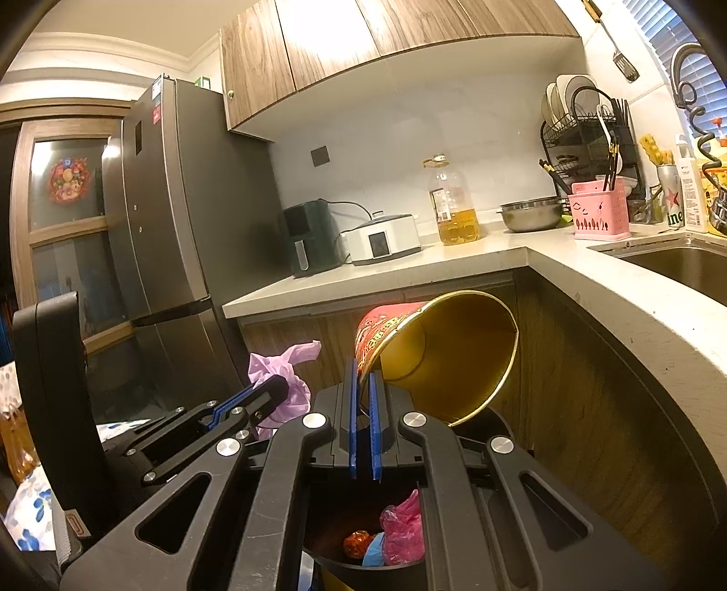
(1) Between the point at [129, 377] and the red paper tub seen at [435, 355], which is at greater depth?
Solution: That's the point at [129, 377].
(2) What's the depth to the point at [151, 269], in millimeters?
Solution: Its depth is about 865 millimeters.
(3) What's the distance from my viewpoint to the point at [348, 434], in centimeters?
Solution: Approximately 8.1 centimeters.
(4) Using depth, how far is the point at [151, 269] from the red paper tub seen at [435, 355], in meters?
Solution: About 1.117 meters.
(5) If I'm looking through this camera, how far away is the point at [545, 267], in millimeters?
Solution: I'd estimate 442 millimeters.
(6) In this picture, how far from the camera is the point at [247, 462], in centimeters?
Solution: I'd estimate 6.9 centimeters.
